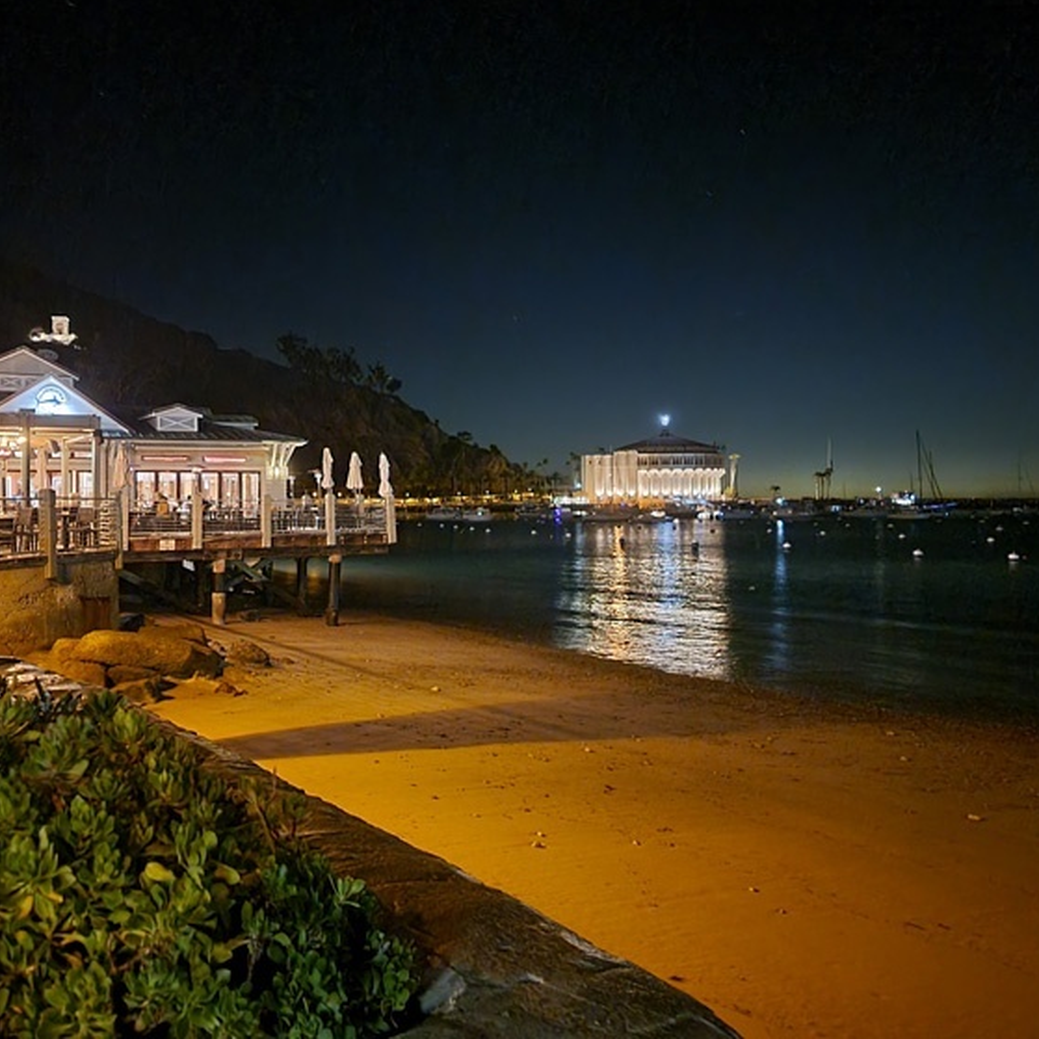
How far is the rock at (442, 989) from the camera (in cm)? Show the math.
Opposite edges: (457, 972), (423, 1013)
True size ≈ 12.7 cm
Size in pixels = √((457 - 423)² + (1013 - 972)²) = 53 px
Focal length ≈ 1000 px
Depth = focal length × true size / size in pixels = 1000 × 12.7 / 53 = 239.6 cm
